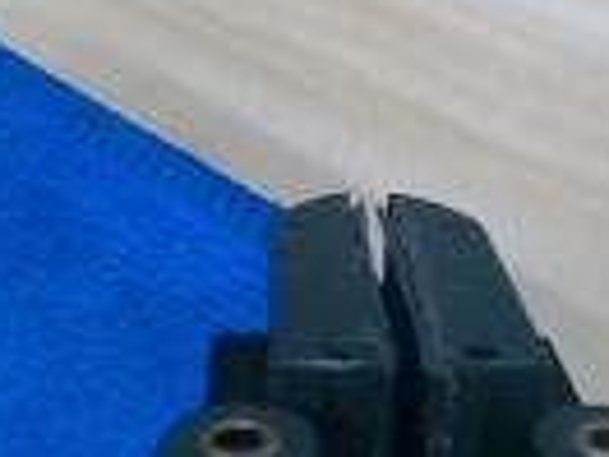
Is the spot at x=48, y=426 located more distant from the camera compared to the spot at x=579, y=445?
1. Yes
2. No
1
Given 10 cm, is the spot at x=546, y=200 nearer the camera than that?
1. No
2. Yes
1
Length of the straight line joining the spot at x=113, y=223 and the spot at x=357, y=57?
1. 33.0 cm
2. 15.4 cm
2
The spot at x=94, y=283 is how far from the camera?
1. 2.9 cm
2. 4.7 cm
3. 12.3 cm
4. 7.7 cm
3
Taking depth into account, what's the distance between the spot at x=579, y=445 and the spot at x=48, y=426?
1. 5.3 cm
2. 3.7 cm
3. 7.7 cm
3
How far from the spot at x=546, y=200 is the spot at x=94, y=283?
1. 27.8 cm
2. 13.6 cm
2
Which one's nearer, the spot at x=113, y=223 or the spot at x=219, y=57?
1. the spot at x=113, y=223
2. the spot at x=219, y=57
1
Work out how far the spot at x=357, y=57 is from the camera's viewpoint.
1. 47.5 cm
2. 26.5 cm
2
